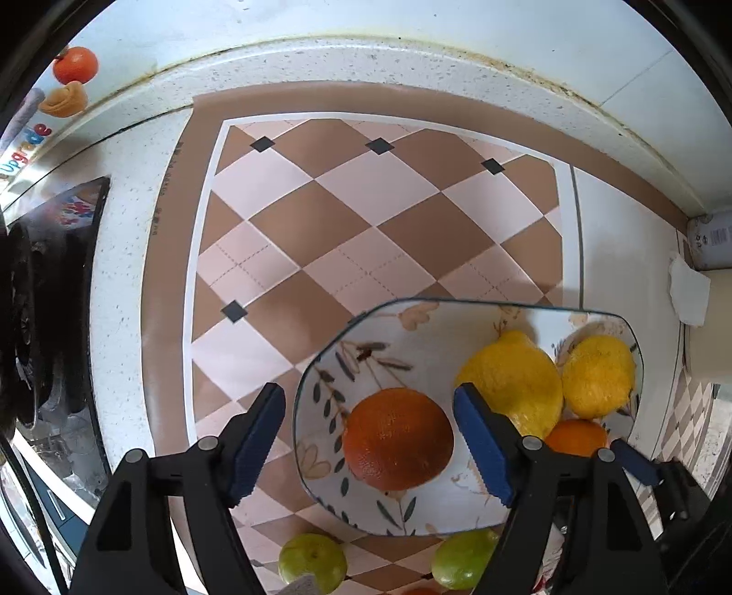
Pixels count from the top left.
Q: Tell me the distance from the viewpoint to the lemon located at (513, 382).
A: Maybe 10.9 centimeters.
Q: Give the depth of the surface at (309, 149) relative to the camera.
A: The camera is 16.4 centimeters from the surface at (309, 149).
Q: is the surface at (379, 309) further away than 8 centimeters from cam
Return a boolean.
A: true
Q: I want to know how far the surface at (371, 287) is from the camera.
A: The camera is 16.7 centimeters from the surface at (371, 287).
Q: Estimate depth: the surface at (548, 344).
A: About 16.0 centimeters.
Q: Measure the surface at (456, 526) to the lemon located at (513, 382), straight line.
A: Somewhere around 12.3 centimeters.
